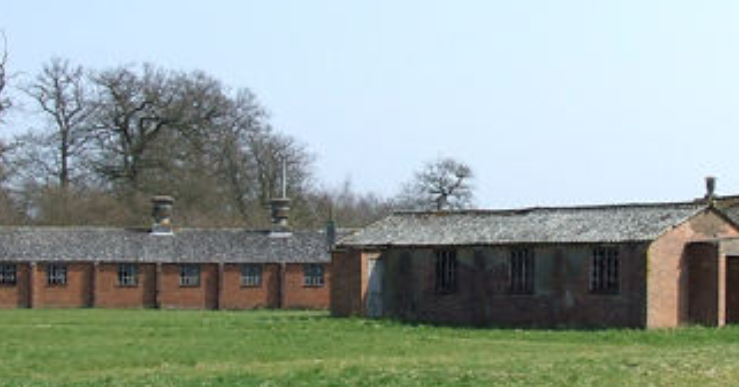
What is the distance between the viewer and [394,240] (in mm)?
52792

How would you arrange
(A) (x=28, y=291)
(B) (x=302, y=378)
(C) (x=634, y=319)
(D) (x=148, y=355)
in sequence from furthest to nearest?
(A) (x=28, y=291), (C) (x=634, y=319), (D) (x=148, y=355), (B) (x=302, y=378)

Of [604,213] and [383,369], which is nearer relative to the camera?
[383,369]

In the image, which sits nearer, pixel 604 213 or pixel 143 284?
pixel 604 213

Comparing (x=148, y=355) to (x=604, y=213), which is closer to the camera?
(x=148, y=355)

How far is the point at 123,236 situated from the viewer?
243 ft

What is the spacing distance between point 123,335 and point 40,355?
9137mm

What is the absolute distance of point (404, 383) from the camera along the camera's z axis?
24.2 metres

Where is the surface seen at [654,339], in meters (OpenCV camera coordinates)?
(7.79, 3.99, 38.57)

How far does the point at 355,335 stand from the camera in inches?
1634

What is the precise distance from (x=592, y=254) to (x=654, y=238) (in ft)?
8.59

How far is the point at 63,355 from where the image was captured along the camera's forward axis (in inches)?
1321

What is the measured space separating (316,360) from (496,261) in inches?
742

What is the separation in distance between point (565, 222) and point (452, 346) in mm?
13596

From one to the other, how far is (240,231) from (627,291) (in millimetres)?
33058

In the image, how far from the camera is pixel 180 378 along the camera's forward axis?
26111 millimetres

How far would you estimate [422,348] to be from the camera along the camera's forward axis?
117 feet

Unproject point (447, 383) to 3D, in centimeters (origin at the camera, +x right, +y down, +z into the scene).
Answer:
(132, 318, 2390)

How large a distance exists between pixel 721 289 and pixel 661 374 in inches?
823

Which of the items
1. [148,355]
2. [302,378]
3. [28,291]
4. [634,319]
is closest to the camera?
[302,378]

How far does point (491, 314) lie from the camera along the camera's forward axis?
49.2 meters

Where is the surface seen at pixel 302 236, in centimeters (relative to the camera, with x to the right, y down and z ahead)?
(-346, 221, 7420)

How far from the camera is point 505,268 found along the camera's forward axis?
48.9 m
